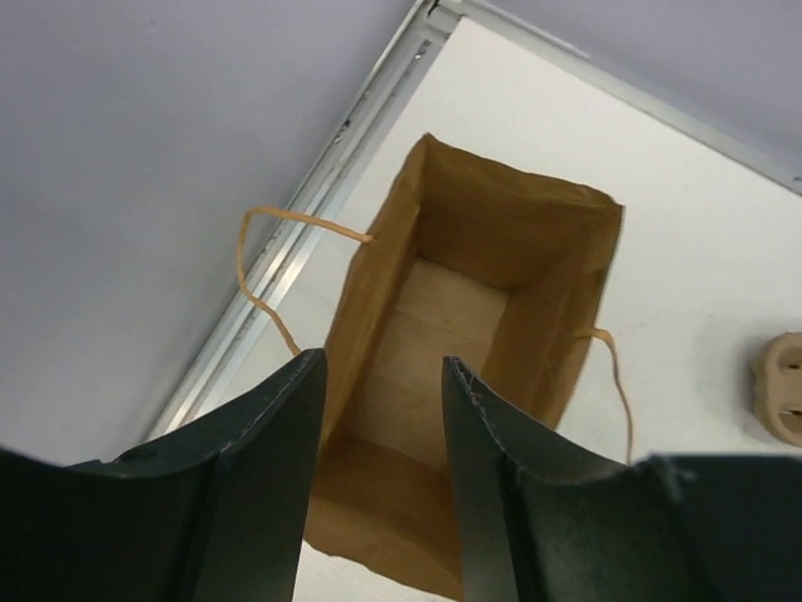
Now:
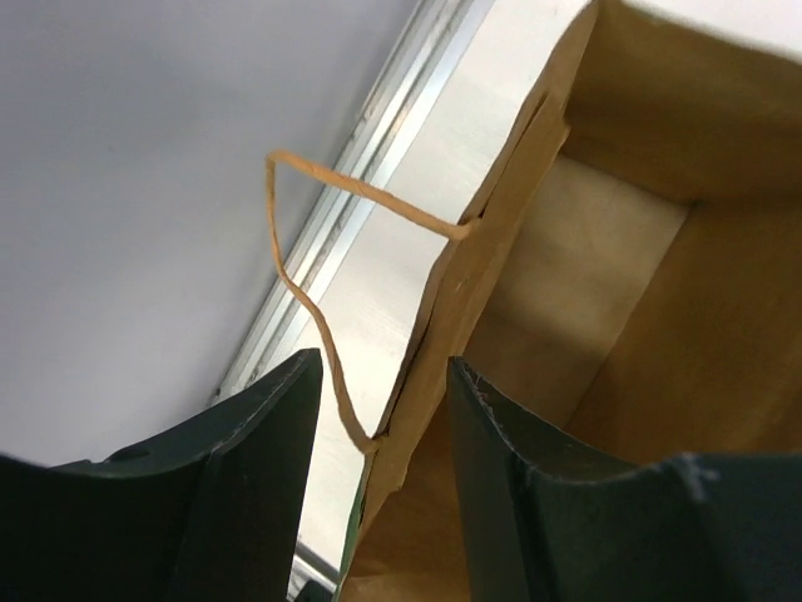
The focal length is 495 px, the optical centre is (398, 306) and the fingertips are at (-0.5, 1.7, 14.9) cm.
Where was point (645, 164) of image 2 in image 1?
[473, 255]
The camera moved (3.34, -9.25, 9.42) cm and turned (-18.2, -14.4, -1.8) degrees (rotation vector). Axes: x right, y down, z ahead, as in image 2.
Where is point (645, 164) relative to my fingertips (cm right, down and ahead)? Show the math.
Same point in image 1: (473, 255)
Lens distortion: small
Without the rotation = (473, 255) rotated by (18.2, 14.4, 1.8) degrees = (628, 78)
Shift in y = 78 - 164 = -86 px
Pixels from centre = 78 - 306 = -228 px
Depth = (focal length × move down - pixels from centre × move ahead) / shift = (495 × (-9.25) - (-228) × 9.42) / (-86) = (-4578.75 - (-2147.76)) / (-86) = -2430.99 / (-86) = 28.3 cm
Right of the camera ≈ 14.3 cm
Down from the camera ≈ -8.2 cm
Offset = (right, down, depth) - fingertips = (14.3, -8.2, 28.3) - (-0.5, 1.7, 14.9) = (14.8, -9.9, 13.4) cm
Between the fingers? no
